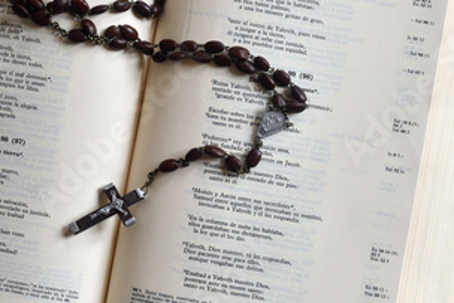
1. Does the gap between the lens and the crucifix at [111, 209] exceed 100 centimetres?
No
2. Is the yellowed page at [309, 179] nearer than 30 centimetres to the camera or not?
No
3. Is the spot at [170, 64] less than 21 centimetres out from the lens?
No
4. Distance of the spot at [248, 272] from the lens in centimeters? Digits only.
50.2
